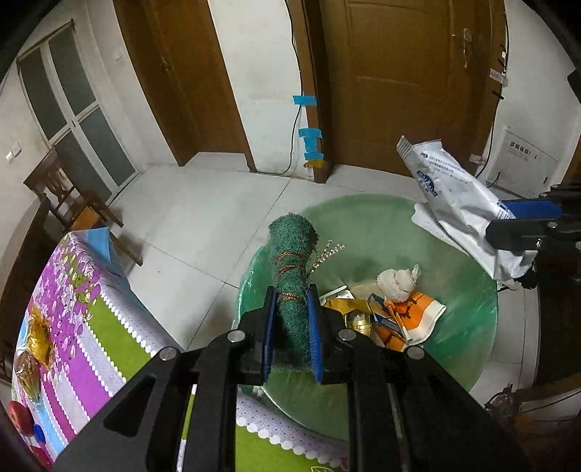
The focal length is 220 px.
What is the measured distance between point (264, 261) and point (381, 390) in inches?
6.50

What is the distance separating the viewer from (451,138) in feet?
3.05

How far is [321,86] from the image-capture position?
0.93 meters

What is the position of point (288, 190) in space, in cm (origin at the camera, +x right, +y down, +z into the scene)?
(-2.6, -30.6, 135.0)

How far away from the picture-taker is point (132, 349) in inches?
5.90

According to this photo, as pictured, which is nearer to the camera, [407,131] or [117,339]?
[117,339]

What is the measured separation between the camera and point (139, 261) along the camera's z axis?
1.16m

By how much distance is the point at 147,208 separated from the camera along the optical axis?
152.2 cm

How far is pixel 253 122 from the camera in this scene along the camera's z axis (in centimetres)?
118.2

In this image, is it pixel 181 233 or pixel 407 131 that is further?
pixel 181 233

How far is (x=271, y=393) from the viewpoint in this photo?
0.13 m

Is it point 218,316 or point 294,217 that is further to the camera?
point 218,316

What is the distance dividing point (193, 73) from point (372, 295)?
1792 mm

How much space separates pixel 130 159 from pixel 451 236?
264.9 cm

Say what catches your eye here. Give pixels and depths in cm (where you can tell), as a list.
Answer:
- crumpled white tissue (397, 281): 25.0 cm
- red apple (20, 417)
- gold packet (358, 320): 24.5 cm
- green trash bin (367, 225): 26.2 cm

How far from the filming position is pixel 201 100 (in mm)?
1387

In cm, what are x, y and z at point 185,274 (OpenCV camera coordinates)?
(-57.7, 18.3, 109.1)

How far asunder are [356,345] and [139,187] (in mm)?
2357
